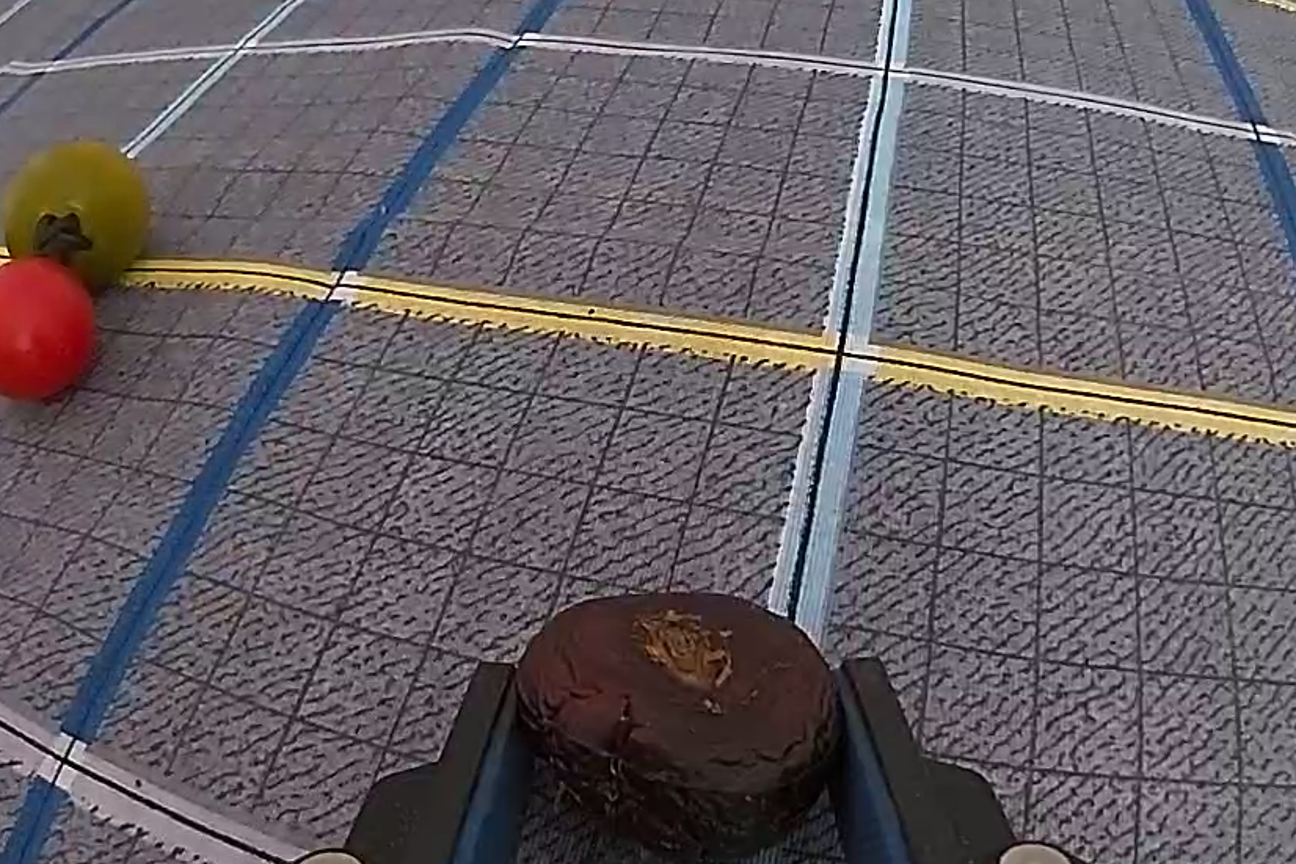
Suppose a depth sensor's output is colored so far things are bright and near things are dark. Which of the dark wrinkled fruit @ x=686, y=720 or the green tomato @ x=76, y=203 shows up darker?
the dark wrinkled fruit

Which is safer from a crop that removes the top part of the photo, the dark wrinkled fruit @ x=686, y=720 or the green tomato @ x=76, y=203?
the dark wrinkled fruit

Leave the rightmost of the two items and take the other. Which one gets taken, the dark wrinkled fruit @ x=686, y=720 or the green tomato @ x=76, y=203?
the green tomato

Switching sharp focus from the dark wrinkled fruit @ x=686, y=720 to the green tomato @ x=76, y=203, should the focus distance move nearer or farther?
farther

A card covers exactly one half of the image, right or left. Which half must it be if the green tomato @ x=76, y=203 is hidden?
left

